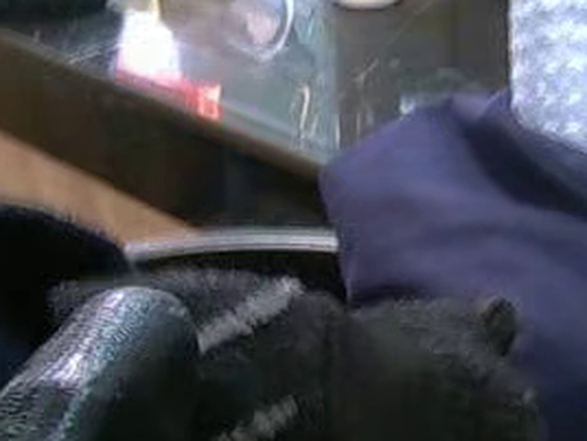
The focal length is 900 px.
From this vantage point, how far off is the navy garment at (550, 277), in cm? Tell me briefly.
Relative to the camera, the navy garment at (550, 277) sits at a depth of 20.1 cm.
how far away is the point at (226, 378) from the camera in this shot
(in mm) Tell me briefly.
In this image, the depth of the point at (226, 378) is roughly 113 mm.
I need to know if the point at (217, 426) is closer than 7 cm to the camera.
no
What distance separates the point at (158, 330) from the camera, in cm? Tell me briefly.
The point at (158, 330) appears at a camera distance of 9.4 cm.
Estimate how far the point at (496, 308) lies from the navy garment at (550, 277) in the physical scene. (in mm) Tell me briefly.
As the crow flies, the navy garment at (550, 277) to the point at (496, 308) is 63 mm.
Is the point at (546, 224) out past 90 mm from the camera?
yes
